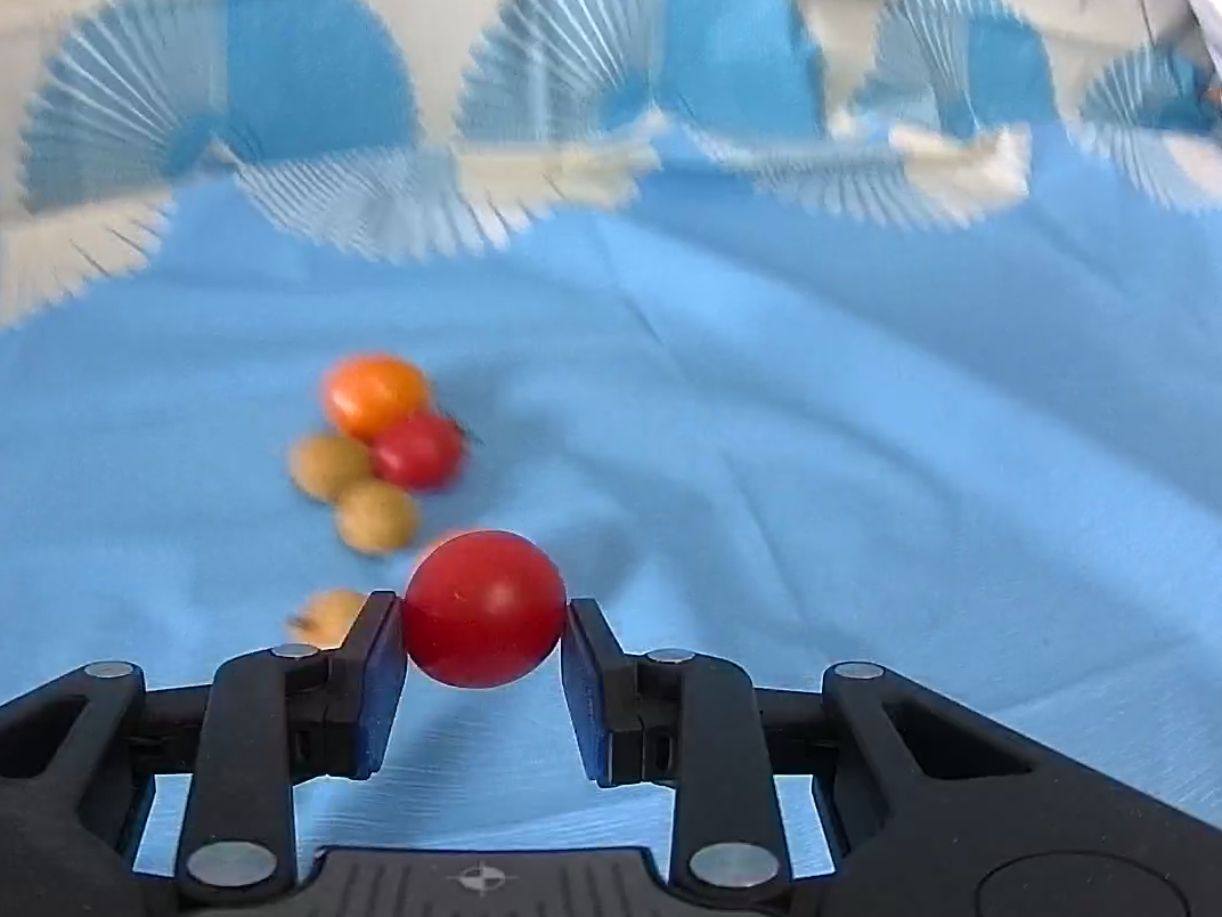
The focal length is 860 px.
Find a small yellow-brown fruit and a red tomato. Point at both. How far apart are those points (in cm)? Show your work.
Small yellow-brown fruit: at (377, 519), depth ≈ 28.0 cm
Red tomato: at (485, 607), depth ≈ 12.6 cm
Offset in the image plane ≈ 3.6 cm
Depth offset = 28.0 − 12.6 = 15.4 cm
Straight-line distance = √(offset in the image plane² + depth offset²) = √(3.6² + 15.4²) = 15.8 cm
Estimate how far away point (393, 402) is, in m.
0.317
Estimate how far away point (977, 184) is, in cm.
49.5
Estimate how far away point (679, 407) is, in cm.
33.3
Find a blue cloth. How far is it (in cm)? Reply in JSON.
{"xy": [1080, 457], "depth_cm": 26.2}
